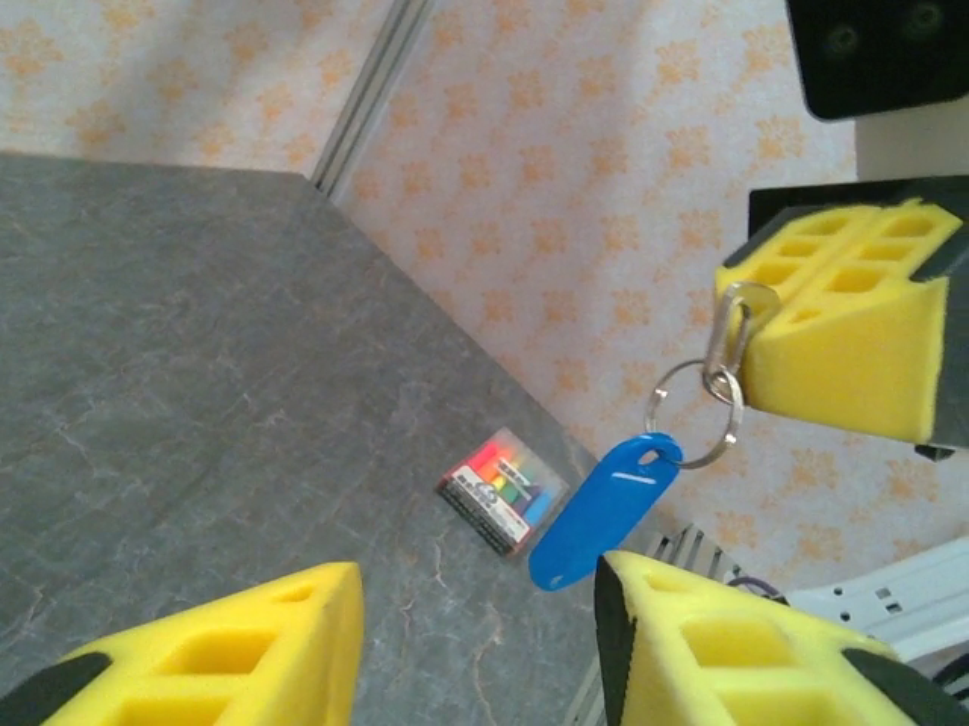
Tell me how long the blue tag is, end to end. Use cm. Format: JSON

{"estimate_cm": 4.5}

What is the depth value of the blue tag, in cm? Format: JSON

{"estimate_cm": 13.0}

